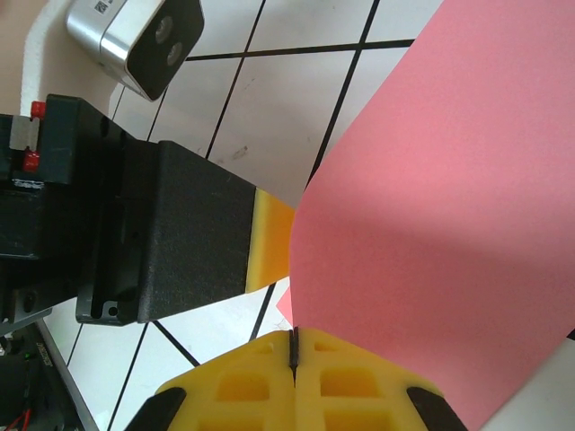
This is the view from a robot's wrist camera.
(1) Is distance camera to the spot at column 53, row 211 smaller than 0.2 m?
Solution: Yes
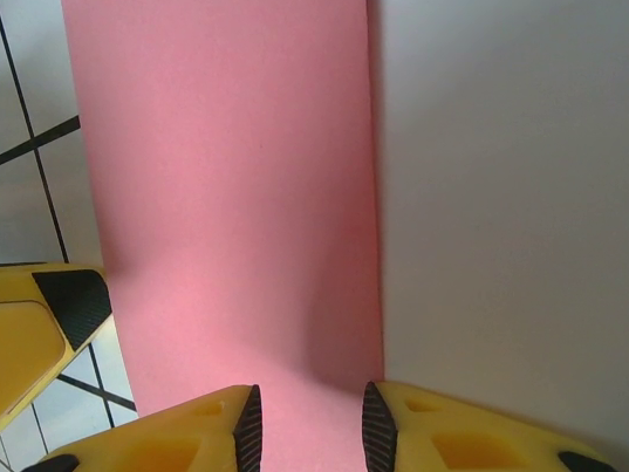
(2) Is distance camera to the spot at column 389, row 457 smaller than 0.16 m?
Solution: Yes
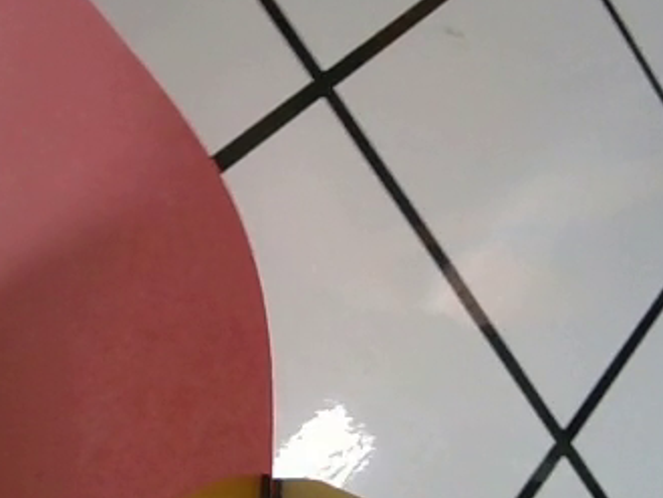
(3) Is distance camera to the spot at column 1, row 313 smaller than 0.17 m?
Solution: Yes
